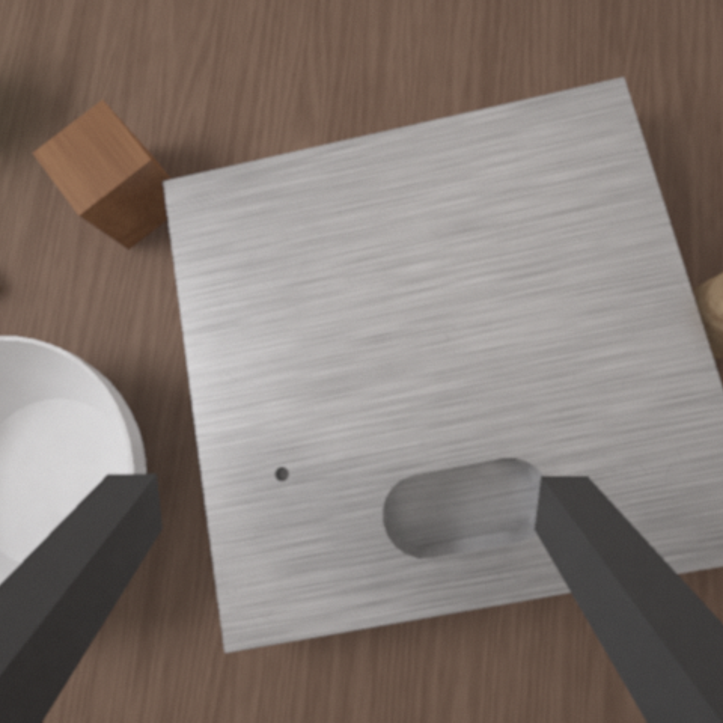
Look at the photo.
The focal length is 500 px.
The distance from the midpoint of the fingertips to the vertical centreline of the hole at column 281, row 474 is 34 millimeters.
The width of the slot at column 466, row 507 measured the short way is 31 millimeters.
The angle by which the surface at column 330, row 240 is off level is 0 deg.
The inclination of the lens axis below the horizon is 79 deg.
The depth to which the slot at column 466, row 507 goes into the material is 24 millimeters.
